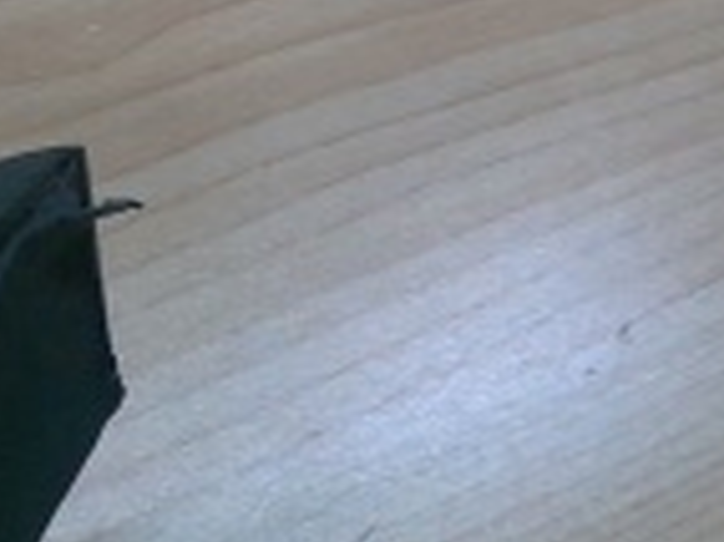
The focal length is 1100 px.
Input: With pixel (78, 331) as zero, what's the depth of pixel (503, 493)? (in mm) A rough figure will do.
Output: 44 mm
Input: Is it pixel (301, 93) or pixel (453, 509) that's closer to the camera?
Output: pixel (453, 509)
